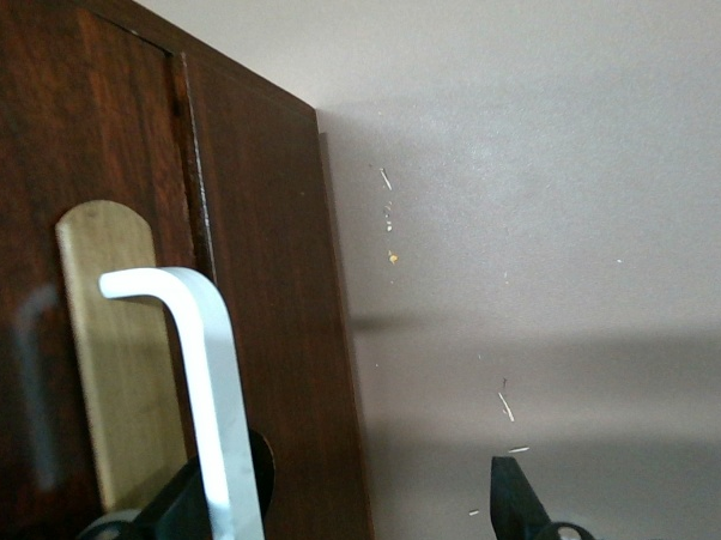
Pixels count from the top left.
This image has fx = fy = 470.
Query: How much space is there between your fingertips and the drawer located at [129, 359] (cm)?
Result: 8.2 centimetres
